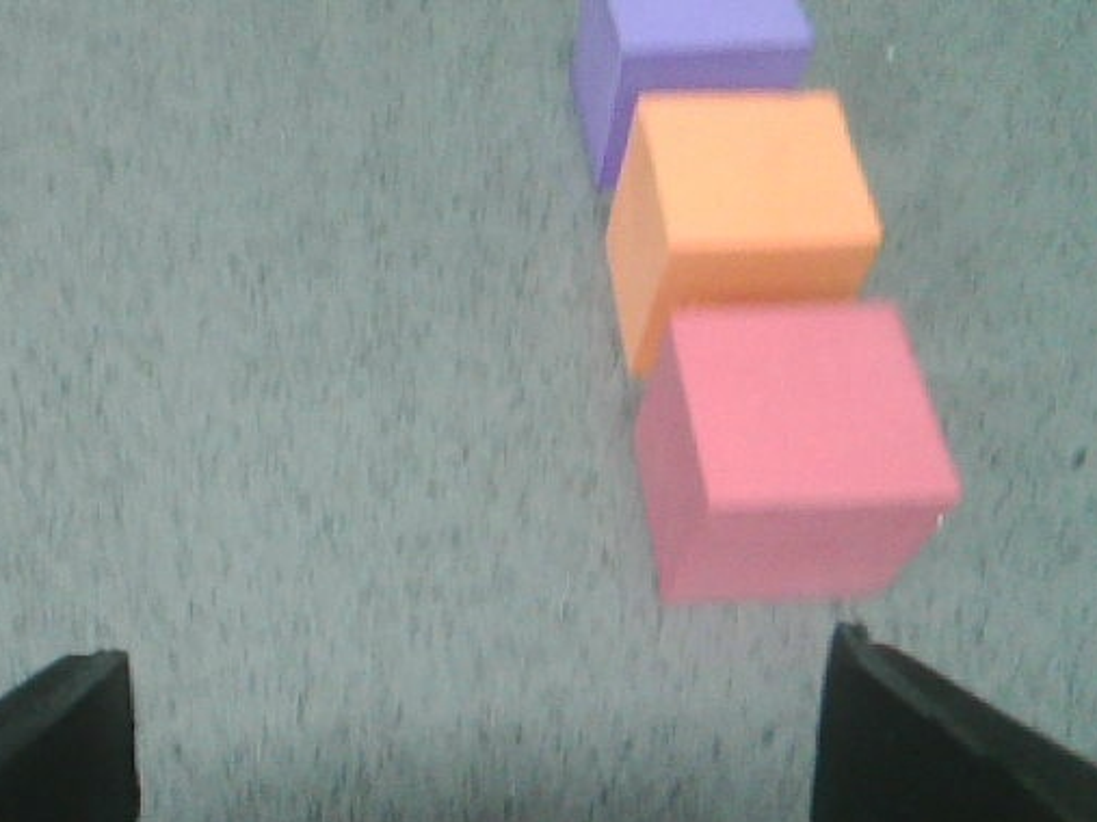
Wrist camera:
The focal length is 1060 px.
Q: What gripper opening do I need for the pink-red cube near (795, 459)?
A: 7.8 centimeters
Q: Next: the purple cube near (635, 44) or the pink-red cube near (795, 459), which is closer to the camera?
A: The pink-red cube
